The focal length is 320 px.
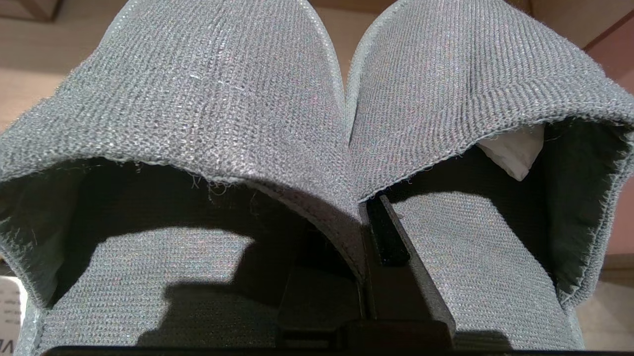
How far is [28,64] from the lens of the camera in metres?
0.685

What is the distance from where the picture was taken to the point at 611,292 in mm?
654

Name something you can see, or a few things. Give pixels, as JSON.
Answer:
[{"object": "grey-blue slippers", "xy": [317, 98]}]

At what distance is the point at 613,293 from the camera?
25.69 inches

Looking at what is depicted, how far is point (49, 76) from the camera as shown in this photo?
682mm

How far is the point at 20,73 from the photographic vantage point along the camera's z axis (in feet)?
2.223
